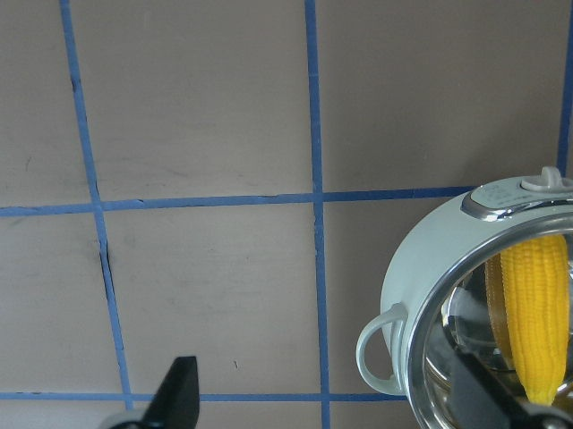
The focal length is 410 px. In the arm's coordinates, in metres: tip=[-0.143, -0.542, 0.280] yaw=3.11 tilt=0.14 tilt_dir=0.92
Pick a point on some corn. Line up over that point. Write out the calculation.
Corn: at (535, 264)
Spot straight below the gripper: (322, 212)
Error right in the image ≈ 0.175 m
Error up in the image ≈ -0.022 m
Image right, in the arm's axes = (cos(yaw), sin(yaw)) = (cos(3.11), sin(3.11)) = (-1.000, 0.032)
Image up, in the arm's axes = (-sin(yaw), cos(yaw)) = (-0.032, -1.000)
Move = error right × image right + error up × image up = 0.175 × (-1.000, 0.032) + (-0.022) × (-0.032, -1.000) = (-0.174, 0.028) m
Goal = tip + move = (-0.143, -0.542) + (-0.174, 0.028) = (-0.317, -0.514) m
Length of the move = √((-0.174)² + 0.028²) = 0.176 m
Lined up before moving (within 0.02 m)? 0.176 ≥ 0.02, so no
